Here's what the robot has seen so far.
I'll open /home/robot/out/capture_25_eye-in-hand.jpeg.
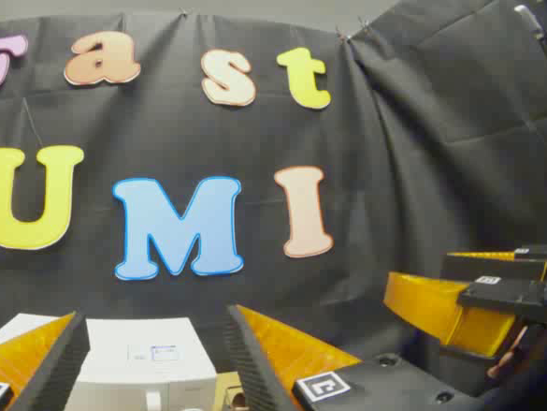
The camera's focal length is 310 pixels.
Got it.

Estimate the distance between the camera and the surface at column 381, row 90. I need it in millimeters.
1064 mm
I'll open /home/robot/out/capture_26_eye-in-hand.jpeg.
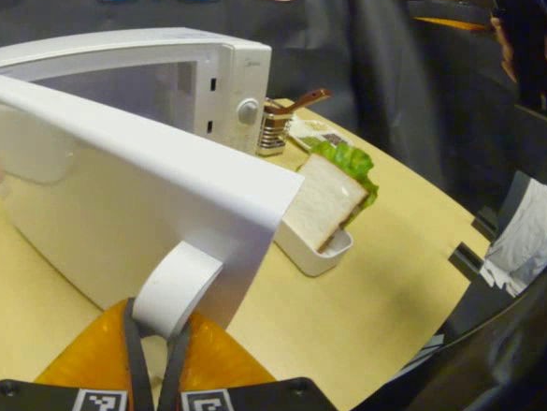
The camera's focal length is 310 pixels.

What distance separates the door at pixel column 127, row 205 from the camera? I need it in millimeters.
137 mm
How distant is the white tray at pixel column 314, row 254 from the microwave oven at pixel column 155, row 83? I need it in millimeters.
437 mm
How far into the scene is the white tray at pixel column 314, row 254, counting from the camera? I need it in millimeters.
398 mm
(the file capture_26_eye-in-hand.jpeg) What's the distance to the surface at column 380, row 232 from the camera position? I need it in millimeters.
545 mm
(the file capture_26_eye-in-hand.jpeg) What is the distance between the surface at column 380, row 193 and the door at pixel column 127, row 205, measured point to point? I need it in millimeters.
614 mm
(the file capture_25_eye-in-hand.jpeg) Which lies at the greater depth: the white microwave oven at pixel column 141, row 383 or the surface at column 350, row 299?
the surface at column 350, row 299
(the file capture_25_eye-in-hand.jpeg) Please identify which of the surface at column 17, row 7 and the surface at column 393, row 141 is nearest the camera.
the surface at column 393, row 141
